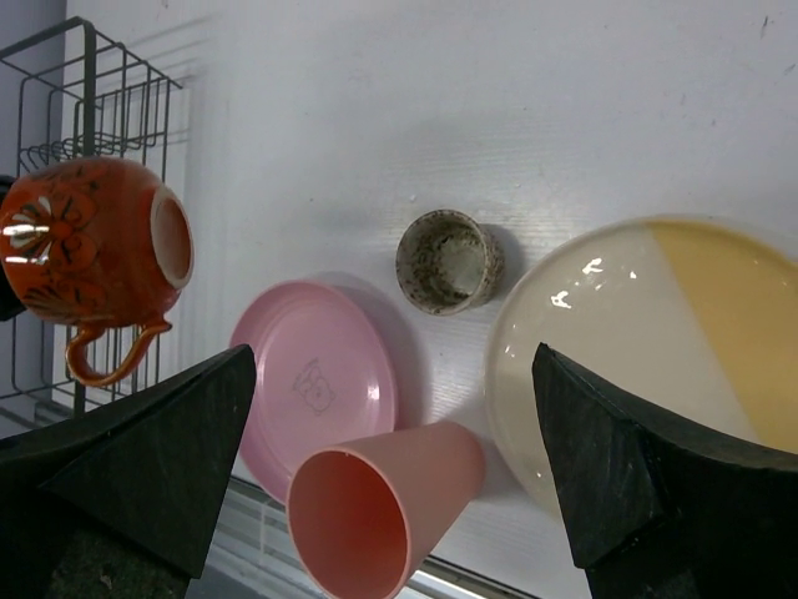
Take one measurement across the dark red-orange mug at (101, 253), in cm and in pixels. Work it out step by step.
True size: about 8.8 cm
Edge pixels: (42, 170), (158, 333)
Size in pixels = sqrt((158 - 42)^2 + (333 - 170)^2) = 200 px
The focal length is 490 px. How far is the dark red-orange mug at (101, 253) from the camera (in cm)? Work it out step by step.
Depth = focal length * true size / size in pixels = 490 * 8.8 / 200 = 21.6 cm
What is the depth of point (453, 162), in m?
0.374
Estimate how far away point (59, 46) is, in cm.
73.0
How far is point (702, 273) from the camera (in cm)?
28.1
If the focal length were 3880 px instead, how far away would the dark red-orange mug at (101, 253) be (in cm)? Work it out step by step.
Depth = focal length * true size / size in pixels = 3880 * 8.8 / 200 = 170.7 cm
